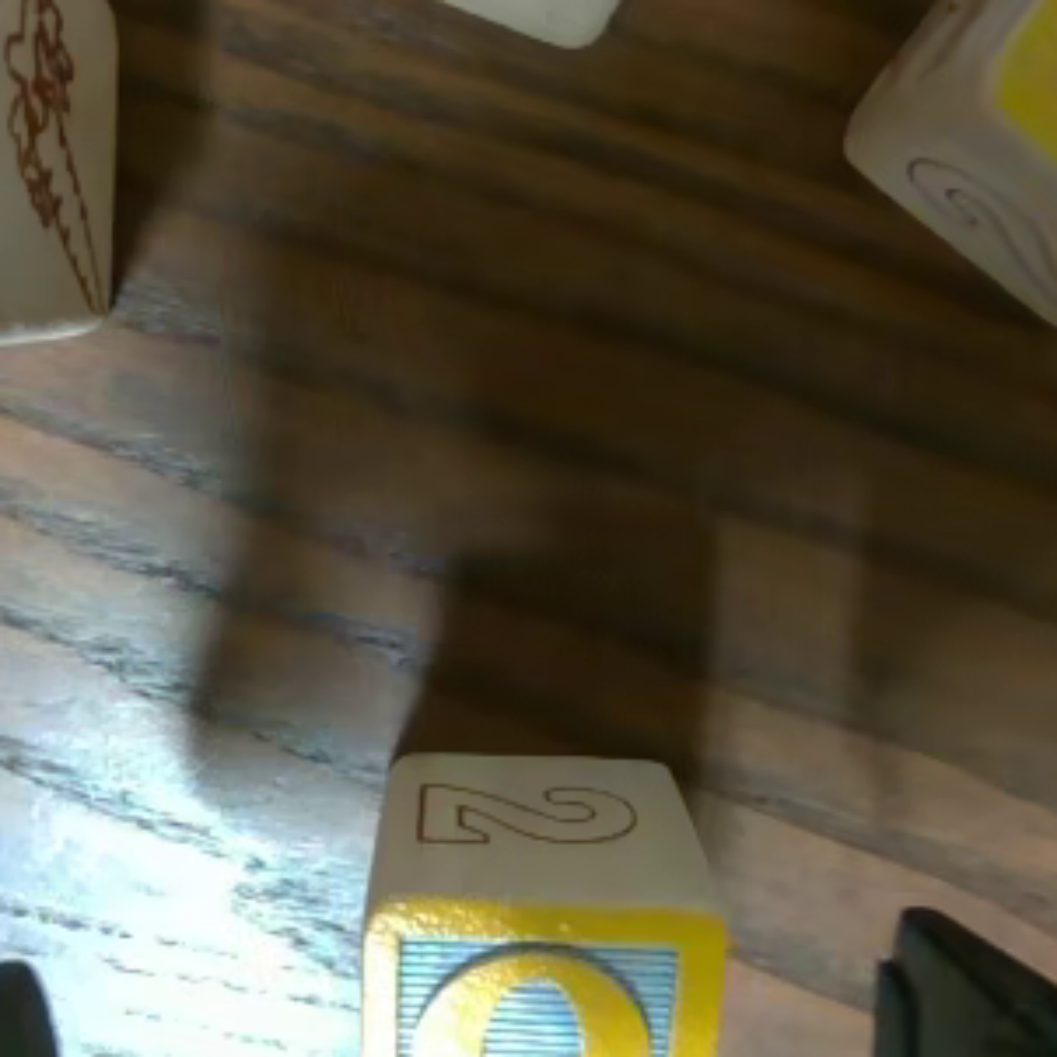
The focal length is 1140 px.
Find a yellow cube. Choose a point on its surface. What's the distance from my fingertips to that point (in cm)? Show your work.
Where the fingertips would meet: at (431, 1038), depth ≈ 9.5 cm
Yellow cube: at (551, 943), depth ≈ 9.1 cm
Forward = object depth - fingertip depth = 9.1 - 9.5 = -0.4 cm
Right of the fingertips ≈ 1.0 cm
Down from the fingertips ≈ -0.9 cm
Total distance = √(forward² + right² + down²) = √((-0.4)² + 1.0² + (-0.9)²) = 1.4 cm
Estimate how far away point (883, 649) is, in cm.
11.6
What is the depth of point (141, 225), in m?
0.106
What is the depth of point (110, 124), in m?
0.102
